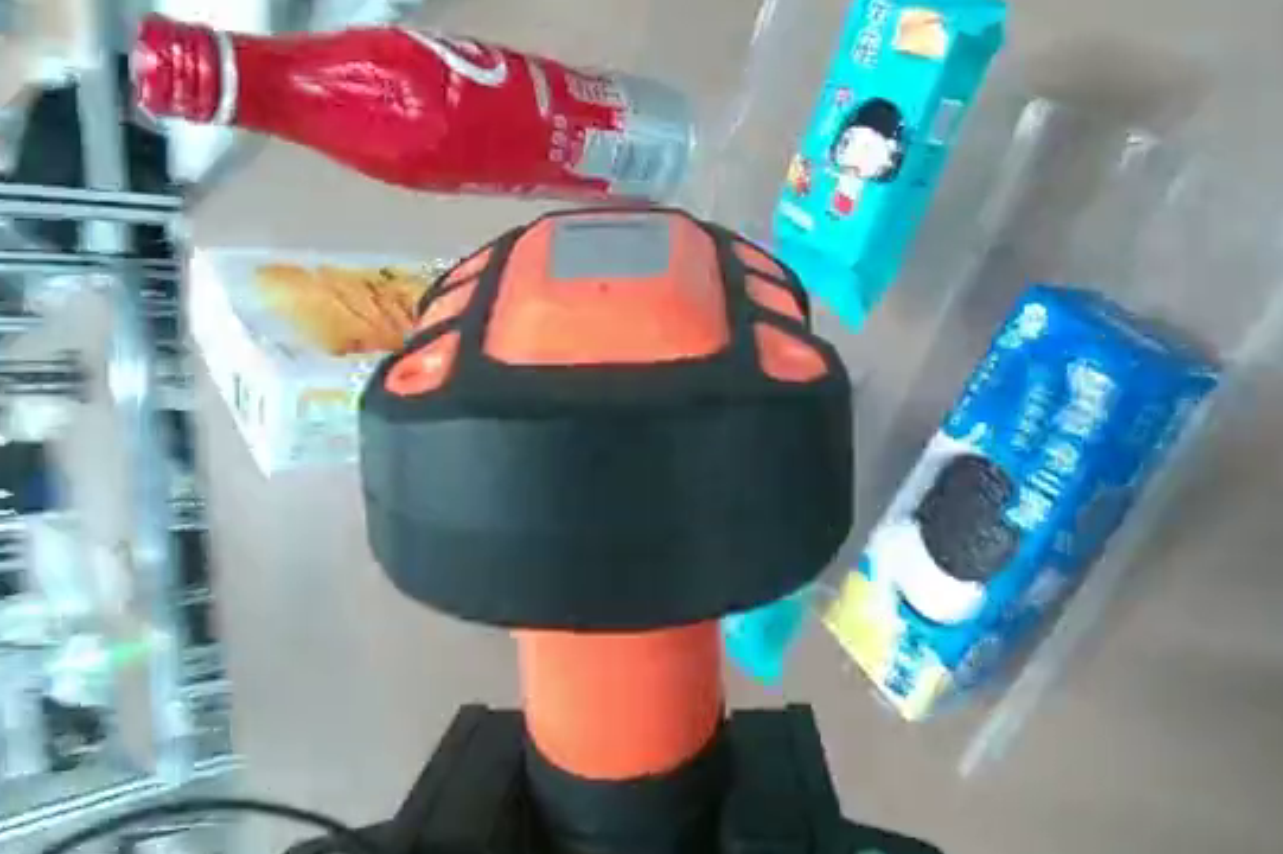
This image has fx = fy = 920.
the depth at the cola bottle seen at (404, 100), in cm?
28.7 cm.
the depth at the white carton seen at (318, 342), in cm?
30.8 cm.
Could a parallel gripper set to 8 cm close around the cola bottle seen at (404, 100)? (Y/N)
Y.
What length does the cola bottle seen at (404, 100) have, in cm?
18.3 cm.
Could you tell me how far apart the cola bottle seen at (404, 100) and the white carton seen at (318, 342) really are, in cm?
8.4 cm.
